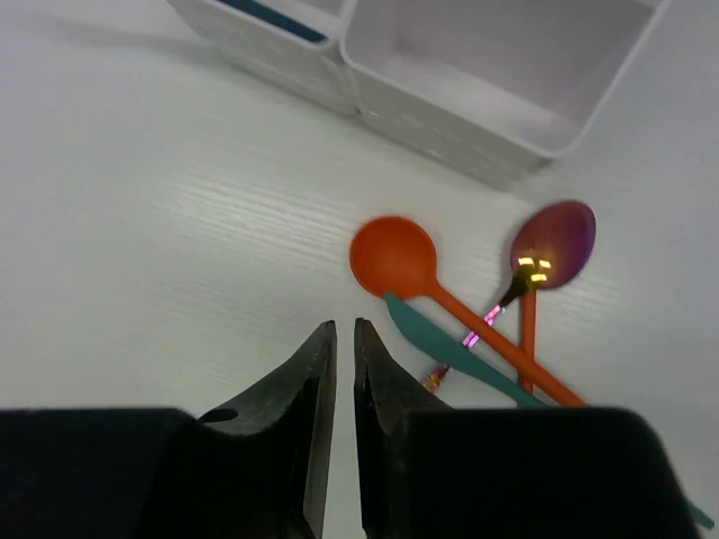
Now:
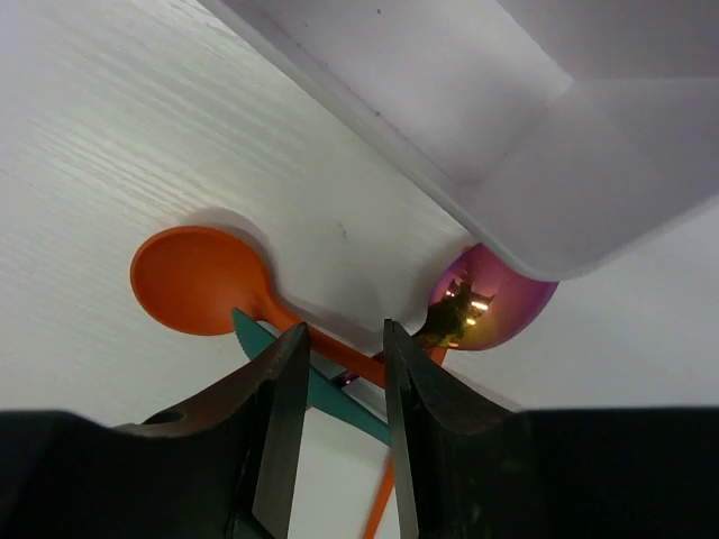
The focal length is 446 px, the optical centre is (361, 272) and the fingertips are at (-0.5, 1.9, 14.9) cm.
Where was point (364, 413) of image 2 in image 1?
[486, 368]
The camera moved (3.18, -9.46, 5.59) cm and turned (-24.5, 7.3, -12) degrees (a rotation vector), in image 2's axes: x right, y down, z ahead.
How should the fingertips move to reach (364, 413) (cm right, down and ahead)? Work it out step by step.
In image 1: (486, 368)
Lens distortion: small
Corrected for the turn = (486, 368) rotated by (24.5, -7.3, 12) degrees = (423, 193)
Parallax in y = 193 - 413 = -220 px
Pixels from centre = 193 - 272 = -79 px
Depth = (focal length · move down - pixels from centre · move ahead) / parallax = (446 · (-9.46) - (-79) · 5.59) / (-220) = (-4219.16 - (-441.61)) / (-220) = -3777.55 / (-220) = 17.2 cm
Right of the camera = (x - centre x) · depth / focal length = (364 - 361) · 17.2 / 446 = 0.1 cm
Down from the camera = (y - centre y) · depth / focal length = (413 - 272) · 17.2 / 446 = 5.4 cm
From the fingertips = (right, down, depth) - fingertips = (0.1, 5.4, 17.2) - (-0.5, 1.9, 14.9) = (0.6, 3.5, 2.3) cm
If I closed now, would that point be between the fingertips? no
